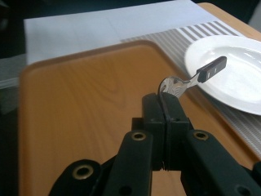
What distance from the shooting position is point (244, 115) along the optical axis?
0.866 ft

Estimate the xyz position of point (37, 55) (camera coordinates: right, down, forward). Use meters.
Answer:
(-0.188, -0.087, 0.371)

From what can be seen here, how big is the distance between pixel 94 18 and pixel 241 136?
435mm

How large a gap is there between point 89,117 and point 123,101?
0.057 metres

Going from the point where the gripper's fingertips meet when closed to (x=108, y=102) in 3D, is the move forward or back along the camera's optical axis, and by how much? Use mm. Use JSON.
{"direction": "forward", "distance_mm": 170}

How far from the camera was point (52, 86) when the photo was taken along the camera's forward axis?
0.308m

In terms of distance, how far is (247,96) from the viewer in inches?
11.06

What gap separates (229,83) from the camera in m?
0.299

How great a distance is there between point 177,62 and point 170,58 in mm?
21

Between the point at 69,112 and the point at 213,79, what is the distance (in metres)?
0.245

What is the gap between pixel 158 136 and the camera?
0.080m

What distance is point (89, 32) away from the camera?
43.0 cm

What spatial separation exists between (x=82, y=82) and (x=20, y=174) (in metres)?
0.158

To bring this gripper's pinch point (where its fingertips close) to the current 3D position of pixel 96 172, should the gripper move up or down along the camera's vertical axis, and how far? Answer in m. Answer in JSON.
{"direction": "down", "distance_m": 0.017}

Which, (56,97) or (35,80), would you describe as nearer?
(56,97)

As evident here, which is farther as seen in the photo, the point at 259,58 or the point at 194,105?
the point at 259,58

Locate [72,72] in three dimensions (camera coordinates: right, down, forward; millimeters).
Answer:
(-104, -47, 331)

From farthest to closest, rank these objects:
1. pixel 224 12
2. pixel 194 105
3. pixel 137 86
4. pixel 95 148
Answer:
pixel 224 12
pixel 137 86
pixel 194 105
pixel 95 148

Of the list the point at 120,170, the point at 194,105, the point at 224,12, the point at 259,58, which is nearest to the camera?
the point at 120,170

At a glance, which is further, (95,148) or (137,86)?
(137,86)

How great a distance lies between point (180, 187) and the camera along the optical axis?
0.643ft

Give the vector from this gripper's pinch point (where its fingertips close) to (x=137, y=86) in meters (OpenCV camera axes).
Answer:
(-0.004, -0.025, 0.192)

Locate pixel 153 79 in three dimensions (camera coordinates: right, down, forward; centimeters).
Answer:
(4.2, -3.3, 31.5)

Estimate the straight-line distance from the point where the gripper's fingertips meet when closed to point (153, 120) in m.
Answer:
0.031

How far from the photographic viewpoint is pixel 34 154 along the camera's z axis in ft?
0.751

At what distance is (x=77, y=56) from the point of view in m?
0.354

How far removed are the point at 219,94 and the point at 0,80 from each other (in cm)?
156.0
